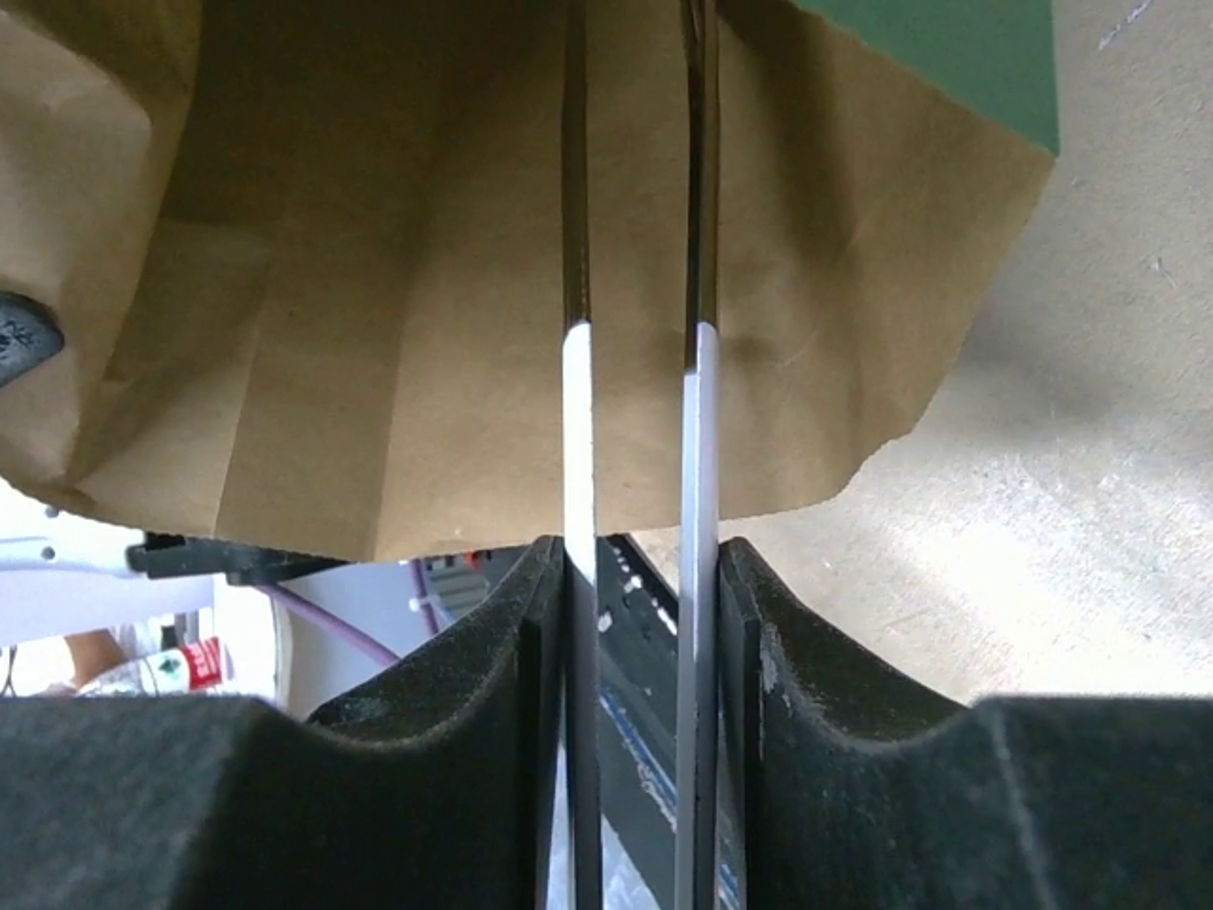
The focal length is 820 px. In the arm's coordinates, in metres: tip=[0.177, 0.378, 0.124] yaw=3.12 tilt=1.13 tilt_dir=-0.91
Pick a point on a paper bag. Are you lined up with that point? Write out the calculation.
Paper bag: at (251, 175)
Spot straight below the gripper: (987, 495)
Gap right in the image ≈ -0.085 m
Gap up in the image ≈ 0.077 m
Image right, in the arm's axes = (cos(yaw), sin(yaw)) = (cos(3.12), sin(3.12)) = (-1.000, 0.022)
Image up, in the arm's axes = (-sin(yaw), cos(yaw)) = (-0.022, -1.000)
Move = gap right × image right + gap up × image up = -0.085 × (-1.000, 0.022) + 0.077 × (-0.022, -1.000) = (0.083, -0.079) m
Goal = tip + move = (0.177, 0.378) + (0.083, -0.079) = (0.260, 0.299) m
Length of the move = √(0.083² + (-0.079)²) = 0.115 m
Lined up (within 0.02 m)? 0.115 ≥ 0.02, so no
